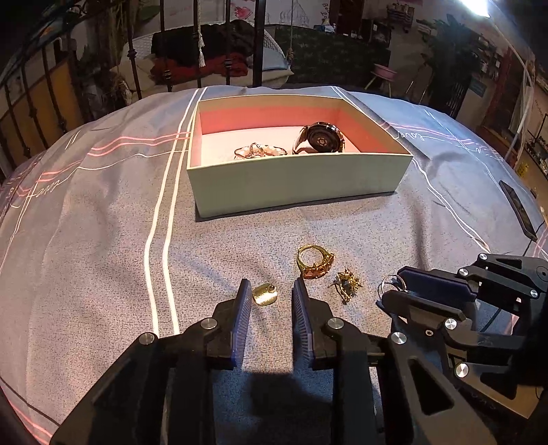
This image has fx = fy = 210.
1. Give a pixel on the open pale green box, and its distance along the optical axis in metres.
(294, 177), 0.151 m
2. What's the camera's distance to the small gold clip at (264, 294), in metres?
The camera is 0.121 m from the small gold clip at (264, 294).
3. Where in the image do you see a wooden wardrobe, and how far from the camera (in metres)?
I can't answer that: there isn't a wooden wardrobe in the photo.
